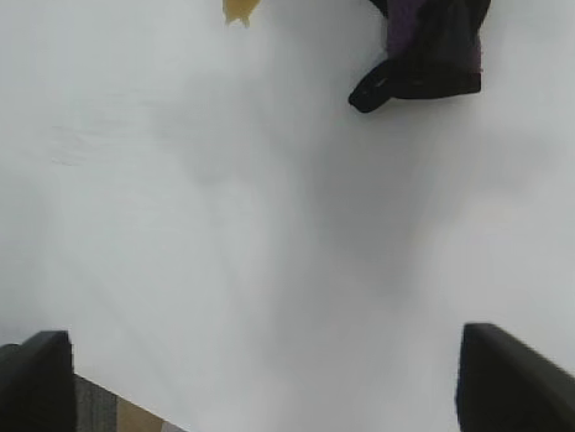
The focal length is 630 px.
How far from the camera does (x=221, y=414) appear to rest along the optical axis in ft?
1.29

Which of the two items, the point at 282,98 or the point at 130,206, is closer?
the point at 282,98

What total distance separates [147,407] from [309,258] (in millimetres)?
169

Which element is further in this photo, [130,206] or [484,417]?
[130,206]

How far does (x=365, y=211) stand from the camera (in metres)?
0.33

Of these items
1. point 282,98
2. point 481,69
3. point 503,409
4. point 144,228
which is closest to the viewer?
point 503,409

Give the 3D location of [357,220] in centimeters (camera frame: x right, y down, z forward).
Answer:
(3.6, 0.3, 33.1)

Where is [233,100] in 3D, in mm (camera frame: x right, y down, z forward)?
(-31, -65, 359)

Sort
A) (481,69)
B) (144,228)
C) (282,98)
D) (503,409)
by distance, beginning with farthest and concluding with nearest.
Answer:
(144,228) → (282,98) → (481,69) → (503,409)

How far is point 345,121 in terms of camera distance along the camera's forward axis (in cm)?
32.6

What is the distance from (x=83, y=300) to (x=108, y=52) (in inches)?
6.77

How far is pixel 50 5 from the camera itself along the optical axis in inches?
16.62

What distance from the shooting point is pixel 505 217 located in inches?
11.63

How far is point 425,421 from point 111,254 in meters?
0.23

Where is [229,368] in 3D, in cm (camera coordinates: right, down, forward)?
(-3.5, 9.3, 38.5)

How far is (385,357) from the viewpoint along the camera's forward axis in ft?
1.09

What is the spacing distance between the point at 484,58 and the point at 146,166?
0.21 meters

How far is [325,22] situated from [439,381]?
18.9cm

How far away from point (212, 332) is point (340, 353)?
0.283 ft

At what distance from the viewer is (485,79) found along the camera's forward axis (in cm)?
29.1

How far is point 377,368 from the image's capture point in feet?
1.10

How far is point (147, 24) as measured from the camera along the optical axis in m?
0.38
